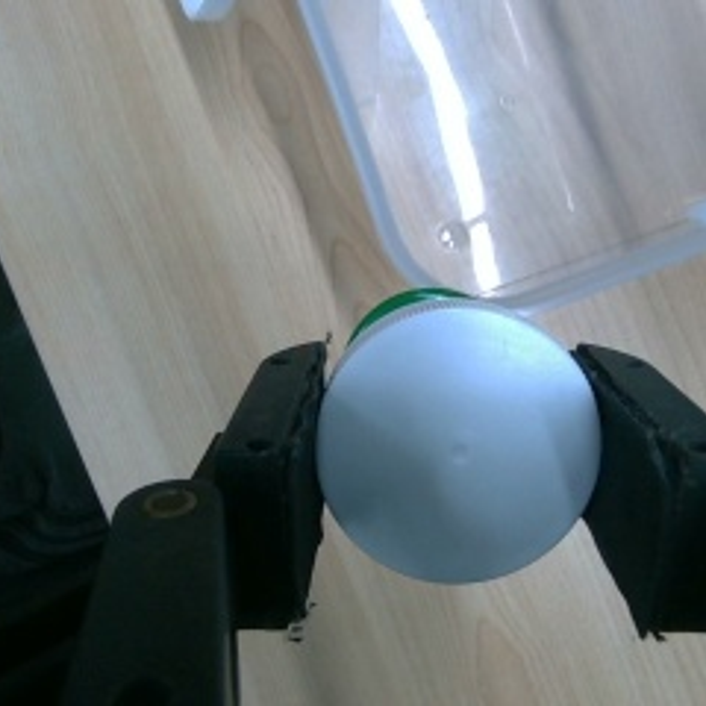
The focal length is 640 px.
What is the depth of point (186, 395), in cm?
26.8
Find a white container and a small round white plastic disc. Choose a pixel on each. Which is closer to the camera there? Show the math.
White container: pixel (586, 136), depth ≈ 26.7 cm
Small round white plastic disc: pixel (460, 433), depth ≈ 8.2 cm
Comparison: 8.2 < 26.7
Closer to the camera: small round white plastic disc
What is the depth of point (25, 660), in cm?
6.2
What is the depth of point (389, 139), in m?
0.265
